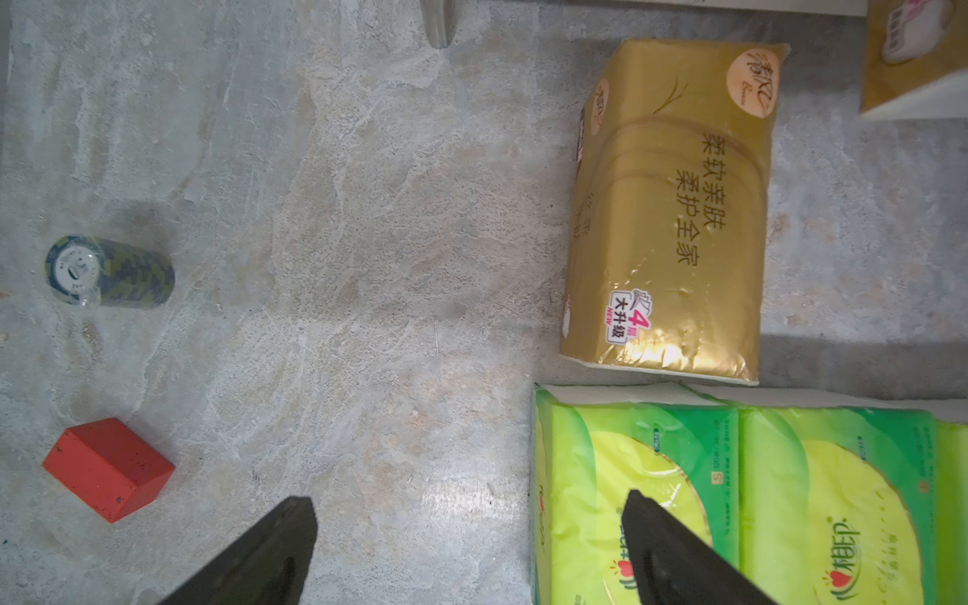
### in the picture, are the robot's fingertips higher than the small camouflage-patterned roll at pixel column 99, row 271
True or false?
False

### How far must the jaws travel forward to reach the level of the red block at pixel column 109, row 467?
~8.4 centimeters

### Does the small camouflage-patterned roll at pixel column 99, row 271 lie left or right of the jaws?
Left

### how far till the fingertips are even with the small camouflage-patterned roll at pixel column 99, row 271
~12.1 centimeters

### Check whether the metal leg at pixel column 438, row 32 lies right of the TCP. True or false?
False

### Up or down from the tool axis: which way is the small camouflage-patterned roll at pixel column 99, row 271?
Up

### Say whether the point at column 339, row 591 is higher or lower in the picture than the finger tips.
Lower

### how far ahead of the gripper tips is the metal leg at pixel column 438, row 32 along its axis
~21.7 centimeters

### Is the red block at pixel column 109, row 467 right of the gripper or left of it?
Left

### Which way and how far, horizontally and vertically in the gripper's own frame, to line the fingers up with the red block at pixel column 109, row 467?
Left: 22.4 centimeters; down: 8.5 centimeters

